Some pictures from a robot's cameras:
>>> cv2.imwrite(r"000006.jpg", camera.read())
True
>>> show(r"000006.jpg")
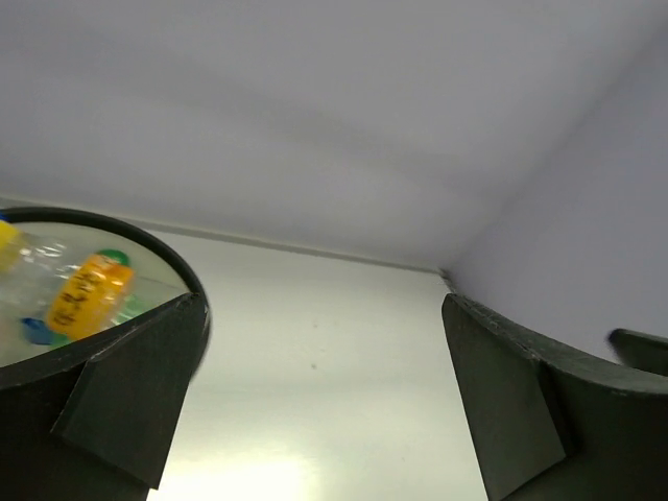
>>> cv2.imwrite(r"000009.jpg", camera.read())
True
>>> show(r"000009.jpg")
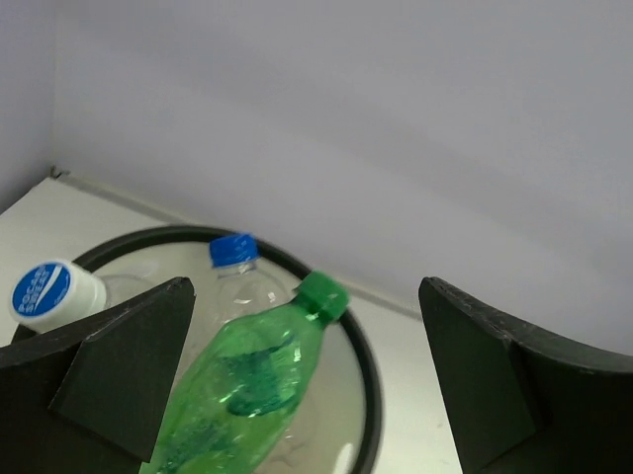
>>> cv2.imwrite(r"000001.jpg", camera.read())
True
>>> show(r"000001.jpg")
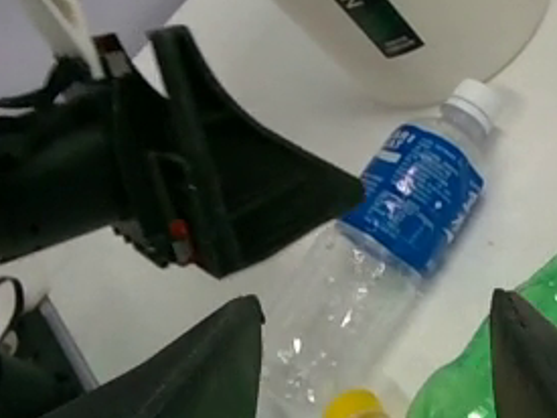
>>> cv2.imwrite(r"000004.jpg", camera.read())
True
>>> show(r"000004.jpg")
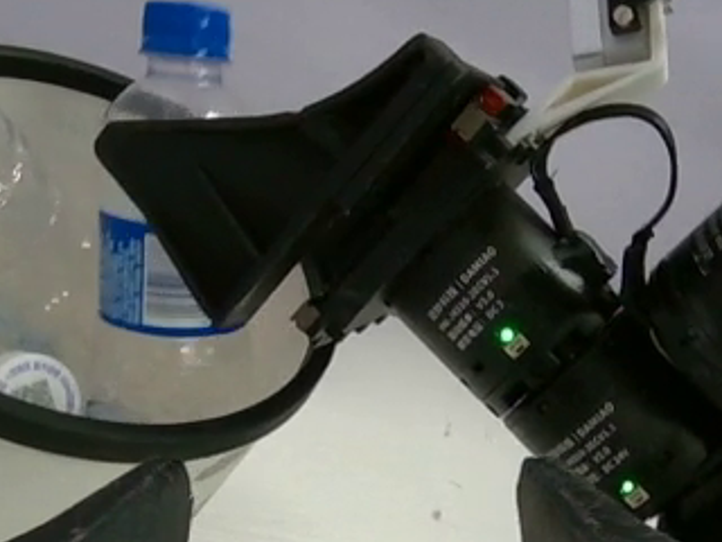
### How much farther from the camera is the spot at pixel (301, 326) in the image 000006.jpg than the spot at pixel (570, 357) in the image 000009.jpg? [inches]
25.1 inches

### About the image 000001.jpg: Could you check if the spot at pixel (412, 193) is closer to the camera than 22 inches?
yes

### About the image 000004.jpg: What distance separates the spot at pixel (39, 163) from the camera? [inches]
13.2 inches

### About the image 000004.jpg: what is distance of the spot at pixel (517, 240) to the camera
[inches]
9.9 inches

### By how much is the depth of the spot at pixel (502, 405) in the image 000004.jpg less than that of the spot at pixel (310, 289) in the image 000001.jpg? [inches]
9.9 inches

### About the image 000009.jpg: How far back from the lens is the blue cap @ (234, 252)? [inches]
10.0 inches

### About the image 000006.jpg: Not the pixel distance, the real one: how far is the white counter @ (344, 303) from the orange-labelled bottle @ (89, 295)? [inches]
23.3 inches

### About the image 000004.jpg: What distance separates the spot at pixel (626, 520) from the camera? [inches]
4.3 inches

